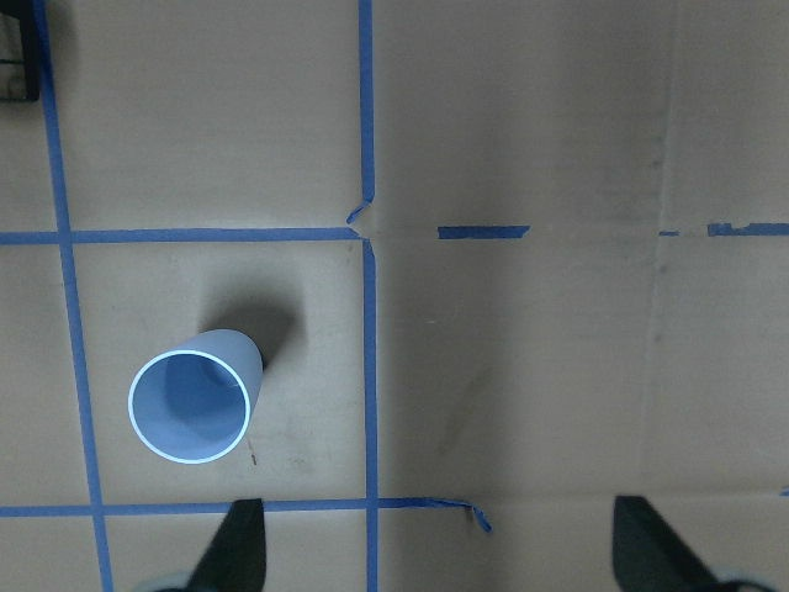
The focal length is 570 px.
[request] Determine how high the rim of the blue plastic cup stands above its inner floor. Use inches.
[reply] 4.0 inches.
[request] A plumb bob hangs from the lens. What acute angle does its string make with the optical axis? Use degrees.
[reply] 12 degrees.
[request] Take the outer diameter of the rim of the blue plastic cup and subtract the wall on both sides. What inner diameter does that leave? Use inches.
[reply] 2.9 inches.
